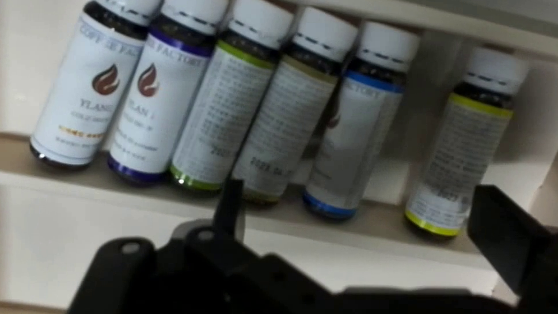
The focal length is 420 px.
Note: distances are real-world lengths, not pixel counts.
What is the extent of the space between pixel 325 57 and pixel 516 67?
71 mm

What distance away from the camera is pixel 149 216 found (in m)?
0.19

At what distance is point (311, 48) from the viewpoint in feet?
0.50

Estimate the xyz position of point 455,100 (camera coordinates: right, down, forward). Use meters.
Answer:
(0.069, -0.022, 0.165)

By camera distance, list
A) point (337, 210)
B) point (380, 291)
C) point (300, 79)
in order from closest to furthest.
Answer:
point (380, 291)
point (300, 79)
point (337, 210)

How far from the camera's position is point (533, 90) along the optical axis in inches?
6.98

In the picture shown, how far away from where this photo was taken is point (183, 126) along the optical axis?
161mm

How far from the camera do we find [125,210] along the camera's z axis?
19.1 cm

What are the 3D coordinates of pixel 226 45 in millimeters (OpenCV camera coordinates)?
(-19, -40, 150)

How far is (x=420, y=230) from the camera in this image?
0.19 meters

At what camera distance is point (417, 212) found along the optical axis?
18.3 centimetres

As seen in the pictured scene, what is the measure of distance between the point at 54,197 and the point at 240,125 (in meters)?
0.09

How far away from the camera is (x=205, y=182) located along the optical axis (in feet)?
0.55

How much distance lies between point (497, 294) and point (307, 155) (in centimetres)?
12.1

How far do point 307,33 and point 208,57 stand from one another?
1.46 inches

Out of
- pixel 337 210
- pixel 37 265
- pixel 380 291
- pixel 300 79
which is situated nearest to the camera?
pixel 380 291

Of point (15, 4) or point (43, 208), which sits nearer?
point (15, 4)

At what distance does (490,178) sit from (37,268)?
215 mm

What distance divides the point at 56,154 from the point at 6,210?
0.184ft

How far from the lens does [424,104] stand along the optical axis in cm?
17.8

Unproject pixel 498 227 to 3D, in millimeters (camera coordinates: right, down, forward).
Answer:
(73, 23, 140)

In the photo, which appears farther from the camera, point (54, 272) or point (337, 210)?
point (54, 272)
